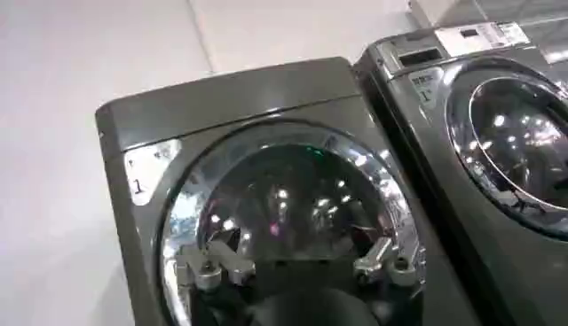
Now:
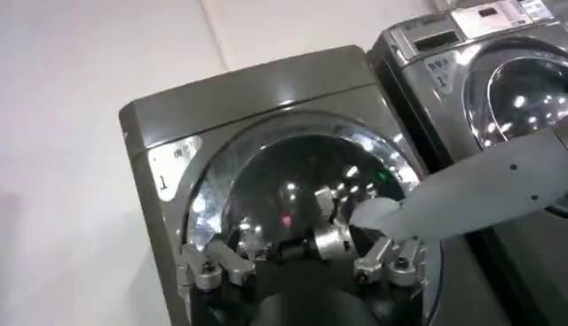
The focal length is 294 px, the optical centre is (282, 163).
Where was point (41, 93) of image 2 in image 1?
[16, 91]
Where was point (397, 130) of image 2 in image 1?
[382, 144]
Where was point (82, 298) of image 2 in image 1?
[46, 310]
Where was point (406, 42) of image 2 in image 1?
[391, 56]
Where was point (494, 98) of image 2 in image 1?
[476, 116]
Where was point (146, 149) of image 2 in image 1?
[123, 151]
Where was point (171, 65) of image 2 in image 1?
[157, 69]
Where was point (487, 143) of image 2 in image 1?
[469, 159]
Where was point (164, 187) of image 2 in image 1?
[139, 191]
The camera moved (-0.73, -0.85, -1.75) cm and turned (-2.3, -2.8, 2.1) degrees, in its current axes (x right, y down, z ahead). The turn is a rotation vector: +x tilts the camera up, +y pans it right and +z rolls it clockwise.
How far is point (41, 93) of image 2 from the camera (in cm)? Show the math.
Same point in image 1: (16, 91)
Lens distortion: small
With the camera's turn undone = (16, 91) rotated by (2.3, 2.8, -2.1) degrees = (36, 91)
Shift in x = 36 − 41 = -5 px, too small to triangulate
Depth by eye ≈ 157.8 cm
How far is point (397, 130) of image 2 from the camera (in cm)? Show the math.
Same point in image 1: (382, 144)
Lens distortion: small
With the camera's turn undone = (382, 144) rotated by (2.3, 2.8, -2.1) degrees = (398, 128)
Shift in y = 128 − 130 = -2 px, too small to triangulate
Depth by eye ≈ 79.6 cm
